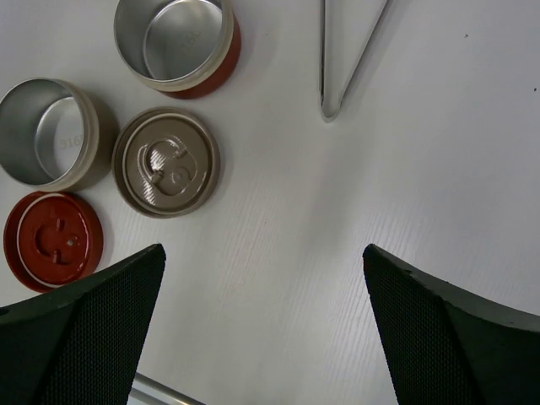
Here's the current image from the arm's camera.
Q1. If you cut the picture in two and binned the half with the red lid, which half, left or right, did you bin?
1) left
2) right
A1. 1)

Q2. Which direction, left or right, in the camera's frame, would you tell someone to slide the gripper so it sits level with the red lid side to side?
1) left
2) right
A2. 1)

